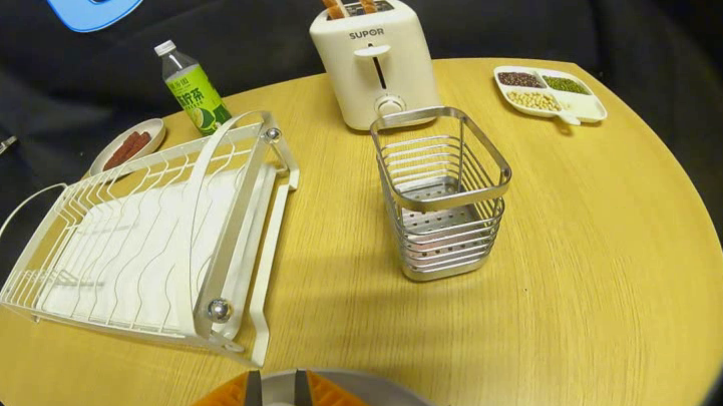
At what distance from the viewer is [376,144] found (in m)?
0.24

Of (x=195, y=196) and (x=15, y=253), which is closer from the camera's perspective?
(x=195, y=196)

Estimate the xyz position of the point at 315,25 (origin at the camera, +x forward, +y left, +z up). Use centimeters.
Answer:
(33.0, 3.7, 24.0)

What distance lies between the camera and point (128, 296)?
10.69 inches

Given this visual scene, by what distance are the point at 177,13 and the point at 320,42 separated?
0.47 meters

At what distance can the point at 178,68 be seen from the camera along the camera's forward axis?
38.1 centimetres

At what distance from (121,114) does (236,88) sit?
1.152ft

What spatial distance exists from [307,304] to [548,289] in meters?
0.19

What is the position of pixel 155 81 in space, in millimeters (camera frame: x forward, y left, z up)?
(638, 468, 365)

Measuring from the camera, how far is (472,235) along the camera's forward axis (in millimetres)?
217

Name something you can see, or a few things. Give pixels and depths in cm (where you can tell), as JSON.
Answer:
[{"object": "round wooden table", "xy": [584, 293]}, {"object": "white toaster", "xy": [375, 62], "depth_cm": 32.0}, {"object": "metal wire basket", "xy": [441, 192]}, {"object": "green bottle", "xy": [196, 90], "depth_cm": 40.6}, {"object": "white wire dish rack", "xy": [153, 233]}, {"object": "divided snack dish", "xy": [549, 92]}]

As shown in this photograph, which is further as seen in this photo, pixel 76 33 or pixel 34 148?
pixel 34 148

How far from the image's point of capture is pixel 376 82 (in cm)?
34.0

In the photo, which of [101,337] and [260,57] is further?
[260,57]

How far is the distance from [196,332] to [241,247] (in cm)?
13.0

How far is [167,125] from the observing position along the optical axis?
618 mm

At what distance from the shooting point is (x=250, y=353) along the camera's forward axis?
0.21 meters

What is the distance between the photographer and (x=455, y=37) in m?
0.62
